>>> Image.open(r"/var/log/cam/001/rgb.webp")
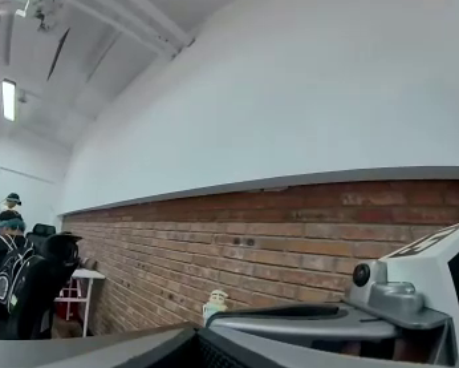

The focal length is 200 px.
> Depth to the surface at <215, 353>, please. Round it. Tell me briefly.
7 centimetres, roughly.
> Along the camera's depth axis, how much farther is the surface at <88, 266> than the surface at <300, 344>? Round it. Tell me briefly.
About 158 centimetres.
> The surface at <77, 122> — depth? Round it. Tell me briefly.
Maybe 319 centimetres.
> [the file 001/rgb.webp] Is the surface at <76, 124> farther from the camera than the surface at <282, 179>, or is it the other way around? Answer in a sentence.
The surface at <76, 124> is further.
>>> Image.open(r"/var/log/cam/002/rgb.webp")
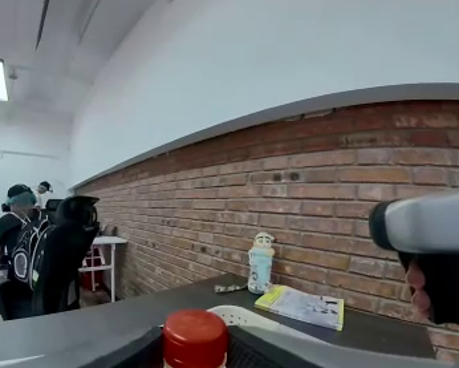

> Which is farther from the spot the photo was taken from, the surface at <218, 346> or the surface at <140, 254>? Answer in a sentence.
The surface at <140, 254> lies farther out.
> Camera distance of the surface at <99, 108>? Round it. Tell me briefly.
Around 225 centimetres.
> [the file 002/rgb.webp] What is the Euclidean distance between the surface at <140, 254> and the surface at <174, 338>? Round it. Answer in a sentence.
It's about 159 centimetres.
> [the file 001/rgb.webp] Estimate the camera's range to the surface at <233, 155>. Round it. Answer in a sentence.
The surface at <233, 155> sits about 91 centimetres away.
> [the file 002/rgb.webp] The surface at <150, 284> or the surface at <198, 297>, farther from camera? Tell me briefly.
The surface at <150, 284>, by depth.
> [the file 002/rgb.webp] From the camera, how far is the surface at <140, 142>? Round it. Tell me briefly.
134 centimetres or so.
